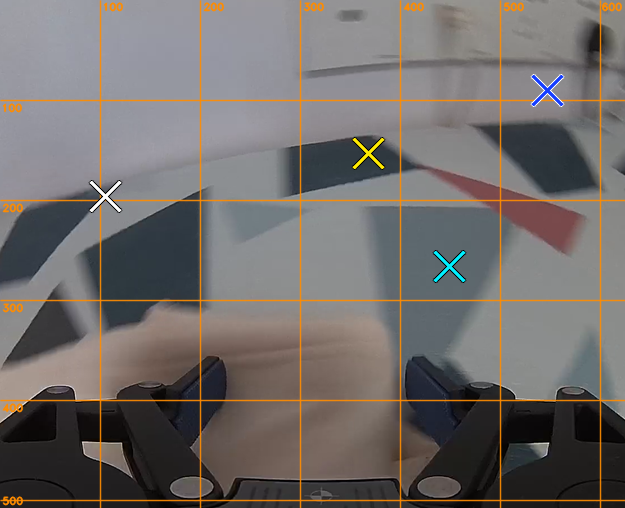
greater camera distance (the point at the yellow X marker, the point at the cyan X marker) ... the point at the yellow X marker
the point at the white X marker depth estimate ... 0.338 meters
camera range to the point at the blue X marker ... 0.355 meters
